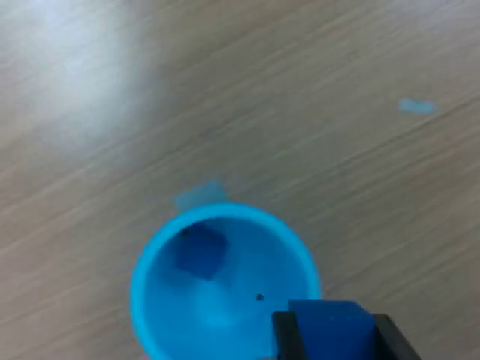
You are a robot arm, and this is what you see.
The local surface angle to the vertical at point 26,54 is 90°.
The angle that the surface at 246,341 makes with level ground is 77°.
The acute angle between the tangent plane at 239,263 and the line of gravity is 88°.
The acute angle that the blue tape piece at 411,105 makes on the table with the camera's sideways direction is 6°.
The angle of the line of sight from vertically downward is 6°.
